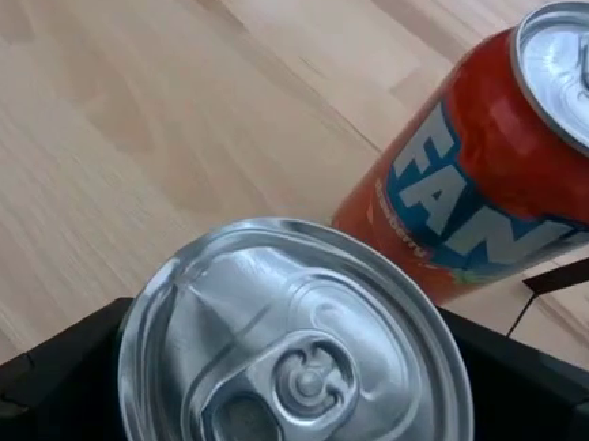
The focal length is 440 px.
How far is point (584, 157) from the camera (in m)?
0.103
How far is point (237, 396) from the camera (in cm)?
6.6
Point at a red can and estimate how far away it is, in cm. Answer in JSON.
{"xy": [523, 168], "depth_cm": 11.0}
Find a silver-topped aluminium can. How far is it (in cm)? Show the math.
Pixel: (293, 379)
Edges: (119, 349), (456, 349)
Size in pixels = 456 - 119 = 337 px
Physical size ~ 5.4 cm
Depth = focal length * physical size / size in pixels = 440 * 5.4 / 337 = 7.1 cm
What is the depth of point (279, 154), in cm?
25.7
